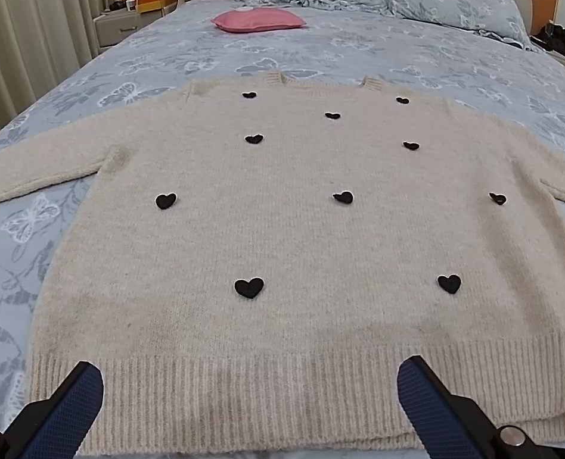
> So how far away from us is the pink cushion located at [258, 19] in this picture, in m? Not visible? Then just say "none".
Roughly 0.88 meters.
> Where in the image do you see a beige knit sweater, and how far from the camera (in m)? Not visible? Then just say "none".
[308, 249], 0.29 meters
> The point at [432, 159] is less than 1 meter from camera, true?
Yes.
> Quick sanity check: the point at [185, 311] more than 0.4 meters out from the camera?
No.
